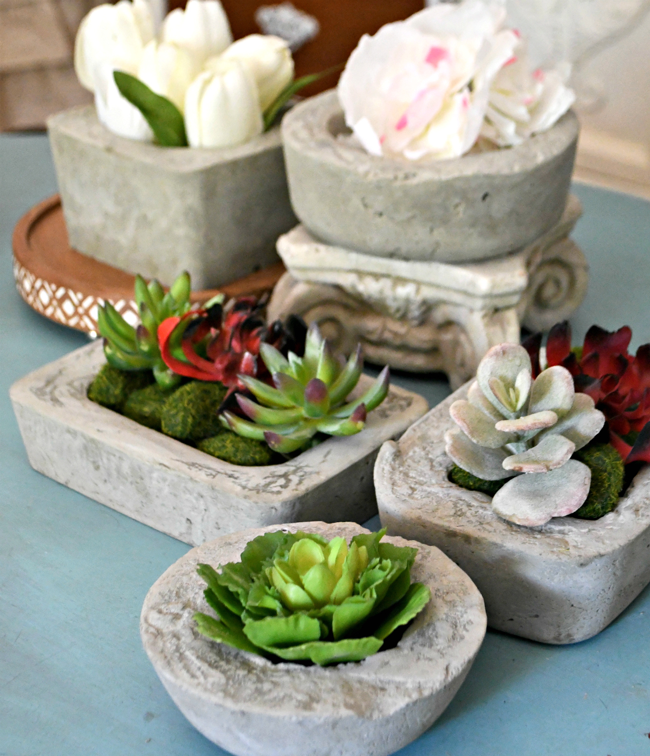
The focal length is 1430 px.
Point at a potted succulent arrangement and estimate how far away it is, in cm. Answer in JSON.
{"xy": [211, 418], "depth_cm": 68.8}
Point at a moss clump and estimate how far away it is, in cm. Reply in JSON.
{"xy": [600, 480], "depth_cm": 61.9}
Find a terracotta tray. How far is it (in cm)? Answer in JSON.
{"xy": [88, 276], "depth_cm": 84.2}
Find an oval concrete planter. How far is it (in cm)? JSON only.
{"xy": [423, 190], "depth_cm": 71.5}
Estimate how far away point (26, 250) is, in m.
0.859
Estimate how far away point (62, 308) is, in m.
0.824
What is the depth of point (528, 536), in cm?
59.8
